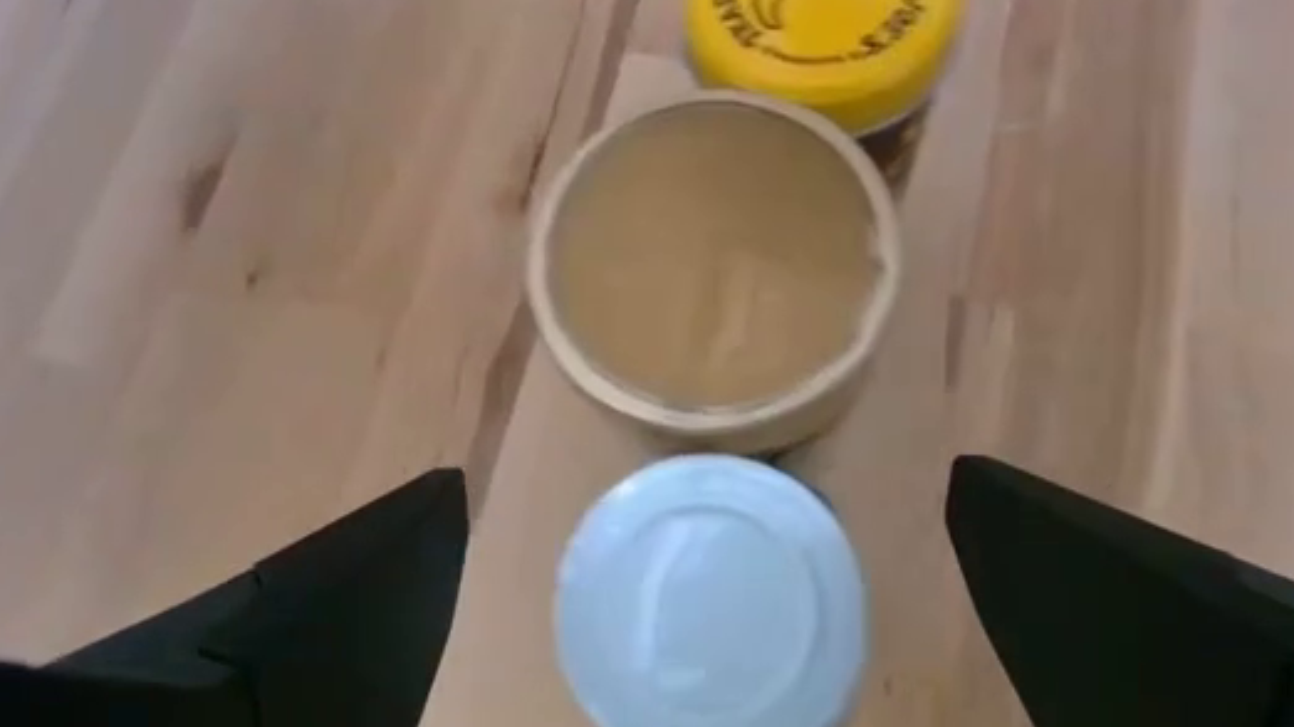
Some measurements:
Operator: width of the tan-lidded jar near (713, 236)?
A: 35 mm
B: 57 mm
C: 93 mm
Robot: B
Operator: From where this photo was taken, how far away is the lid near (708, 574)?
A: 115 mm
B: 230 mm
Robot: A
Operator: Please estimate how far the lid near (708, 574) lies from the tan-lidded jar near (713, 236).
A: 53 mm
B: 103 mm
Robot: A
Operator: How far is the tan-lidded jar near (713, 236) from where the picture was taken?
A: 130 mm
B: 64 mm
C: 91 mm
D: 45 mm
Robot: A
